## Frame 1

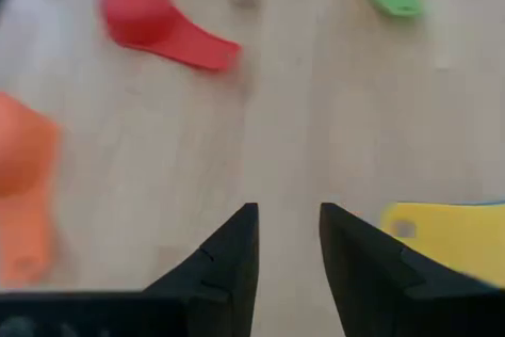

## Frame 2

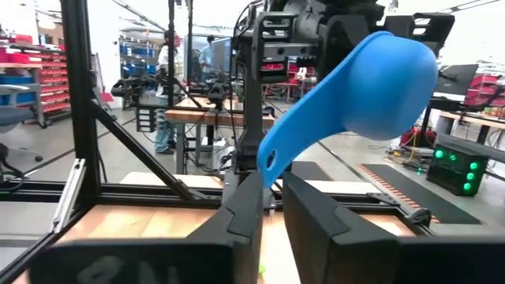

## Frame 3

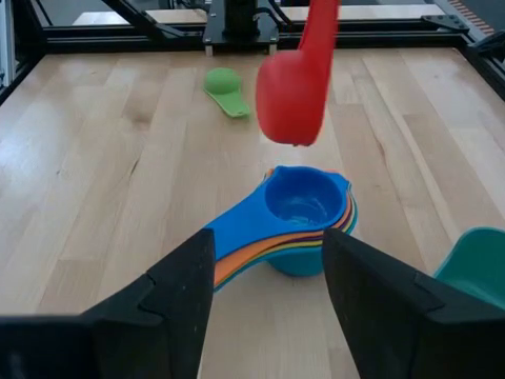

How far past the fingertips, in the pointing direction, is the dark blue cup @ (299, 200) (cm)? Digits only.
17.7
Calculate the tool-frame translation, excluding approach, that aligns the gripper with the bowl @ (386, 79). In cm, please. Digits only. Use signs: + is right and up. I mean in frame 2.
[+6.0, +3.9]
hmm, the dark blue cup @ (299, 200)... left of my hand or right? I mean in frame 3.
right
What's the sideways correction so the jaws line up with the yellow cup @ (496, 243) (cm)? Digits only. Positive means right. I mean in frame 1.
+10.4
